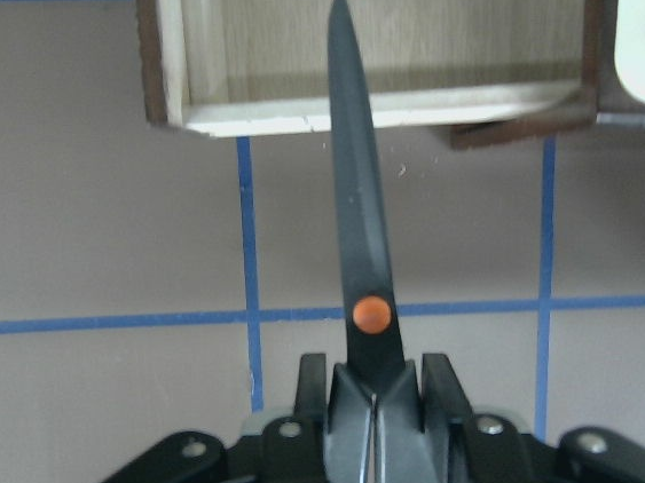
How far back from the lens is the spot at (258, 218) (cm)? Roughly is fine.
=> 41
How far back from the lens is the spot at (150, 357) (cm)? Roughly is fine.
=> 43
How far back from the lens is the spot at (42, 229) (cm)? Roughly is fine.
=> 41
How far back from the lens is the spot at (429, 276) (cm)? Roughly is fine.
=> 42
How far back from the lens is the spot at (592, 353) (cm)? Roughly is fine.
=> 44
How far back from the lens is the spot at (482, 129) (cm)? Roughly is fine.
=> 34
